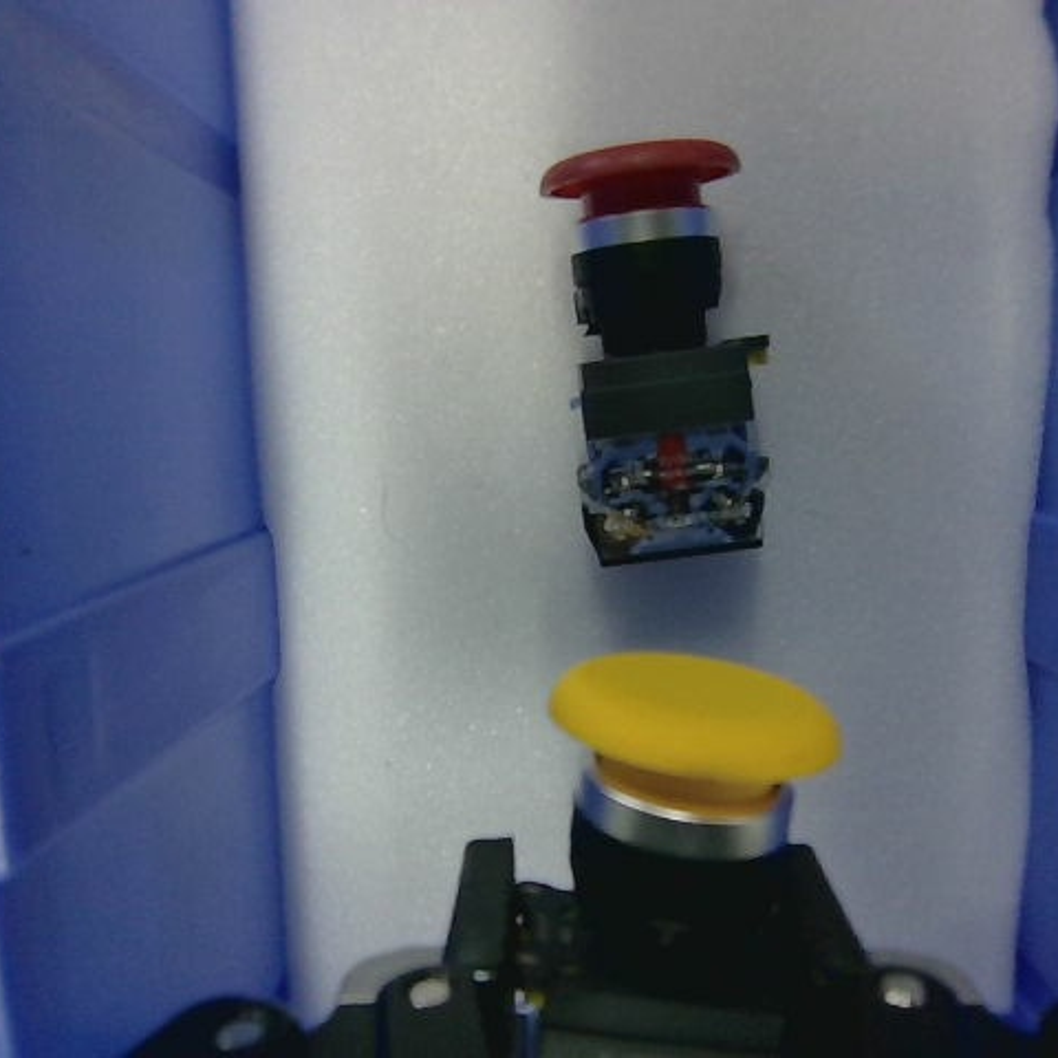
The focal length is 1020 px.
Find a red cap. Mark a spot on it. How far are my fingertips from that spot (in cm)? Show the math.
Where the fingertips would meet: pixel (653, 899), depth ≈ 16.0 cm
Red cap: pixel (660, 175), depth ≈ 18.7 cm
Ahead = object depth - fingertip depth = 18.7 - 16.0 = 2.7 cm
Right of the fingertips ≈ 0.3 cm
Down from the fingertips ≈ -12.3 cm
Distance = √(ahead² + right² + down²) = √(2.7² + 0.3² + (-12.3)²) = 12.6 cm
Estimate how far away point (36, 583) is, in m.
0.141
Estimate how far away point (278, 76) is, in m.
0.215
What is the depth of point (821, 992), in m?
0.118
